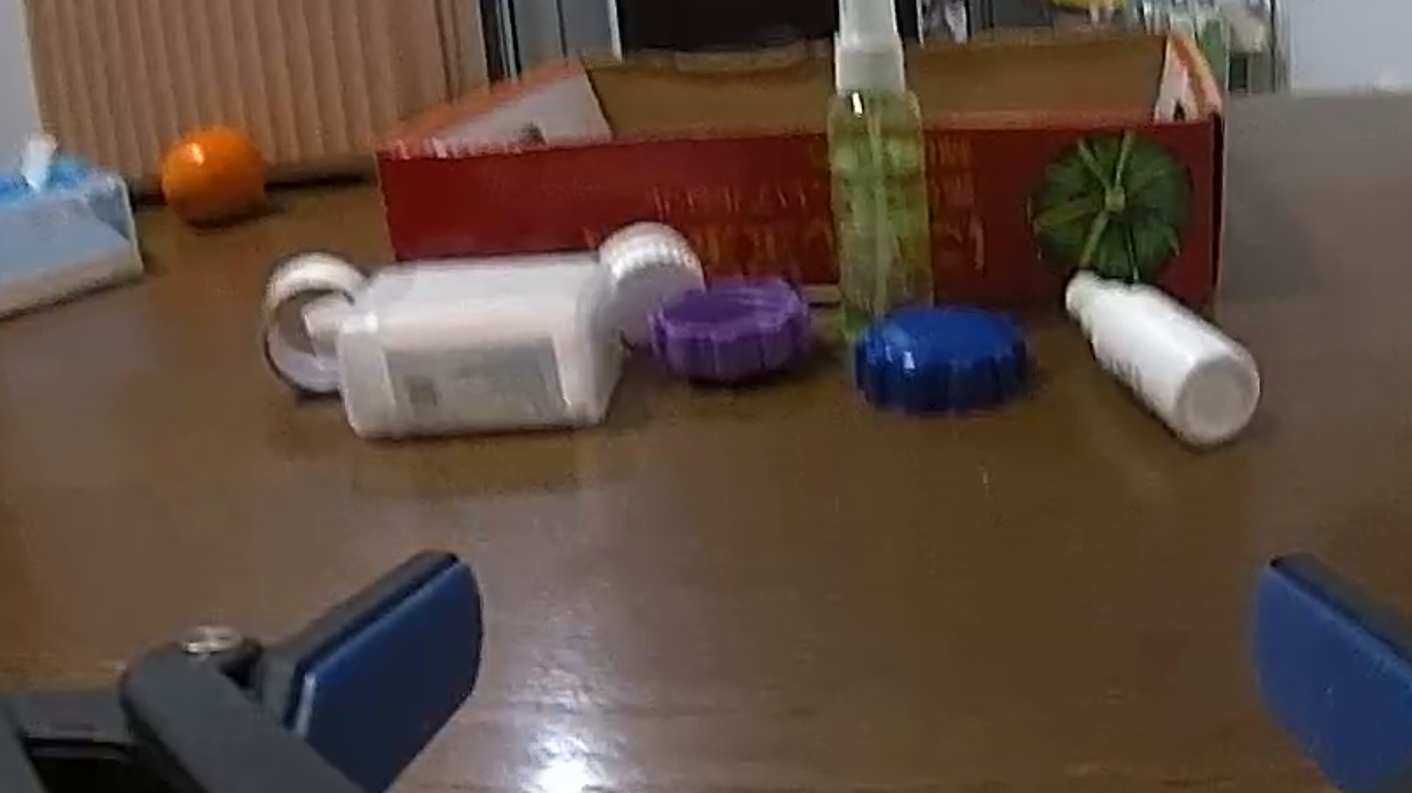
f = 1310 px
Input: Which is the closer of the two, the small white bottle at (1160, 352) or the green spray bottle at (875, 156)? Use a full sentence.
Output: Looking at the small white bottle at (1160, 352) and the green spray bottle at (875, 156), what sits nearer the lens is the small white bottle.
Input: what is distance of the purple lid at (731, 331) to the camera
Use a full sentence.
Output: The camera is separated from the purple lid at (731, 331) by 16.7 inches.
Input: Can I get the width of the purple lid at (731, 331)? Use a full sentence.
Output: To fit around the purple lid at (731, 331), the fingers should spread 2.2 inches.
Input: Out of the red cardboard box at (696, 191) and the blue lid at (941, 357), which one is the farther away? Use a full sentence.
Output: Of the red cardboard box at (696, 191) and the blue lid at (941, 357), the one with the larger depth is the red cardboard box.
